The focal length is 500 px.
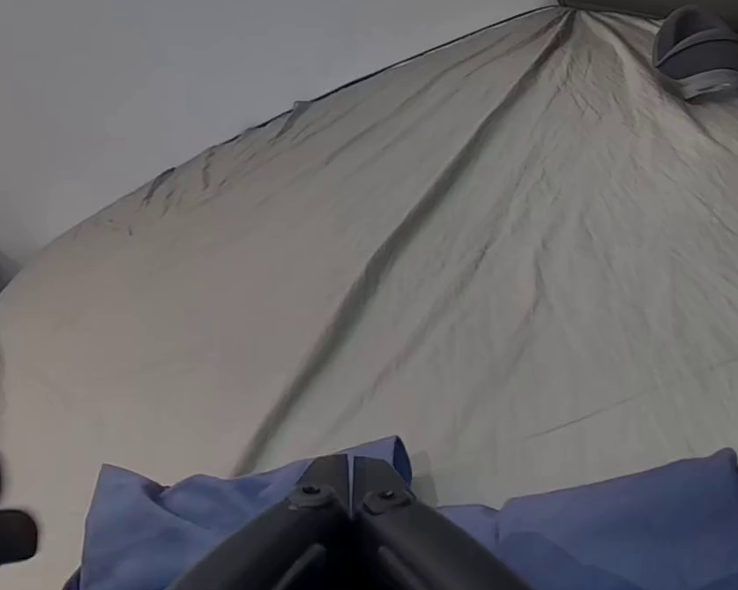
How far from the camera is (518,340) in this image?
335 millimetres

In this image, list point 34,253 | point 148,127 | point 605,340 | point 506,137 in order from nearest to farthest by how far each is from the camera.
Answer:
point 605,340 → point 506,137 → point 148,127 → point 34,253

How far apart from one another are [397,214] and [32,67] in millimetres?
1511

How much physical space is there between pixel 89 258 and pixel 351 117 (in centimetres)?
72.6

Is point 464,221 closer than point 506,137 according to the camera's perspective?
Yes

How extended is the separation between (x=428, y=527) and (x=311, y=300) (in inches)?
16.76

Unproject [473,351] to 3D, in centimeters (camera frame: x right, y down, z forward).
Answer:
(7.4, 4.0, 34.6)

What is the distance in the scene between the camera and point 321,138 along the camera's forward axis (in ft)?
3.181

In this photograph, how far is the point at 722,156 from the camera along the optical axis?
0.365 m

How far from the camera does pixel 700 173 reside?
1.197ft

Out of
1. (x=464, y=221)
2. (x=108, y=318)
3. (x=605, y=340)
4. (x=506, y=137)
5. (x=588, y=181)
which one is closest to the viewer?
(x=605, y=340)

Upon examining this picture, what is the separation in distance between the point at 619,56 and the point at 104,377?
33.82 inches

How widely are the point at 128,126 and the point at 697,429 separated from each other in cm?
165.2

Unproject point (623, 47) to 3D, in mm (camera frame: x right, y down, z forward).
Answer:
(410, -384, 665)

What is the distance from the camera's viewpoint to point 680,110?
0.453 m

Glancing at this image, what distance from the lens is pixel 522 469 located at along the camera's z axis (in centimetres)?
25.8

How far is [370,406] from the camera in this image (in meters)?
0.351

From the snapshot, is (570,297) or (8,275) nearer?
(570,297)

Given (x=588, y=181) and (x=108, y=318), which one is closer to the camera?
(x=588, y=181)

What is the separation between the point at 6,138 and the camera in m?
1.430

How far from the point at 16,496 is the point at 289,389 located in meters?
0.354

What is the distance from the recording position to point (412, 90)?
0.978 metres

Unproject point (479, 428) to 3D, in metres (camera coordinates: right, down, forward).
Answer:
(0.067, 0.082, 0.295)
